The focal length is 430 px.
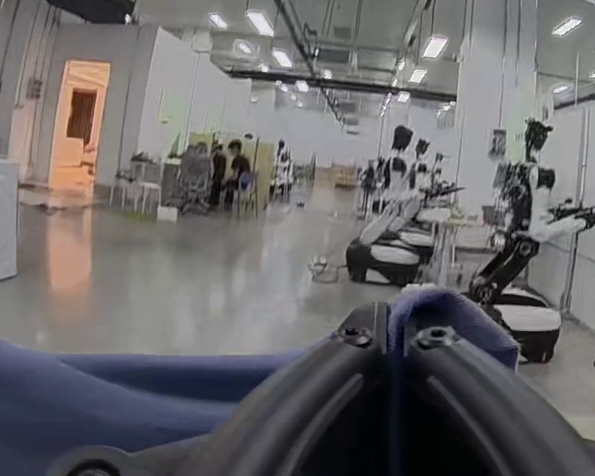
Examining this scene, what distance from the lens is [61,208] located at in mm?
5791

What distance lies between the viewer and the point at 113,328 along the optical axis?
264.3 cm

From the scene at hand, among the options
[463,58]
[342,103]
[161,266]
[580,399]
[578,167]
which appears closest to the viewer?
[580,399]

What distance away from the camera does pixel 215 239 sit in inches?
217.59

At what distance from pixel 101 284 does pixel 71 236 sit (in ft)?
5.075

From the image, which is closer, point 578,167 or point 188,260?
point 578,167

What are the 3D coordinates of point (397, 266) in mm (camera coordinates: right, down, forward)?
(940, 284, 4029)

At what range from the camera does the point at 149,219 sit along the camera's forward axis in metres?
6.129

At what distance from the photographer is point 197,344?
263.1 cm

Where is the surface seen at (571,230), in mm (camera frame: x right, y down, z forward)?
(1587, 21, 2171)

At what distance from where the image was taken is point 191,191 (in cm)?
705.8

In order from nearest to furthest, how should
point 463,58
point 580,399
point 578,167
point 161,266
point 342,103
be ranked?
point 580,399
point 578,167
point 161,266
point 463,58
point 342,103

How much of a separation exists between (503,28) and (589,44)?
3482mm

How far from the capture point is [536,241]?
240.3 centimetres

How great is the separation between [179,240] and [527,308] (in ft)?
13.292

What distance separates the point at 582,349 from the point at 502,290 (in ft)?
2.625

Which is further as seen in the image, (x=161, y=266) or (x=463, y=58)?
(x=463, y=58)

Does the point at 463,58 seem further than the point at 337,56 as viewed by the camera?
No

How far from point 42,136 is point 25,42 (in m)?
1.737

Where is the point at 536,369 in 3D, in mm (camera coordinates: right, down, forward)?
(1390, 881, 2307)

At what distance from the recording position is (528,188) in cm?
226.5

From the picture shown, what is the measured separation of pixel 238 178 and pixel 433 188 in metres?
4.232

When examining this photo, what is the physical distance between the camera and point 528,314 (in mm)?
2365
